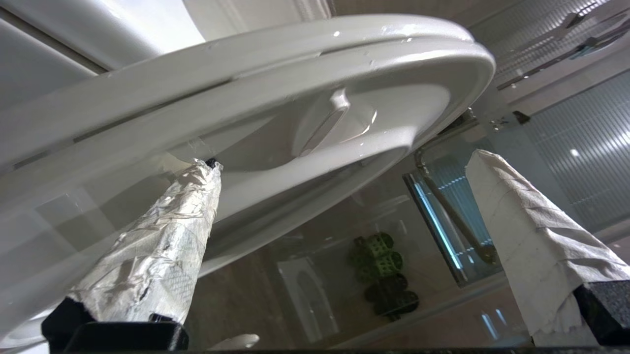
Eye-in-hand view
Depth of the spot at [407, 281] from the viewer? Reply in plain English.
The distance between the lens and the spot at [407, 281] is 1.65 m.
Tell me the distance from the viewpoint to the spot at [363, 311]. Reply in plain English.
Measured from the camera, the spot at [363, 311] is 1.69 m away.
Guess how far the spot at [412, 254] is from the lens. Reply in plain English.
The scene depth at the spot at [412, 254] is 1.66 m.
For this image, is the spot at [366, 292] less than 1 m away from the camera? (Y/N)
N
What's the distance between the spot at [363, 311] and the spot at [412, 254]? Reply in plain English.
The 3D distance between the spot at [363, 311] and the spot at [412, 254] comes to 0.40 m.
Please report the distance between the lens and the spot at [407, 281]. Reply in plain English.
Looking through the camera, the spot at [407, 281] is about 1.66 m away.
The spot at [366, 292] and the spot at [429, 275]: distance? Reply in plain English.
The segment joining the spot at [366, 292] and the spot at [429, 275] has a length of 0.34 m.
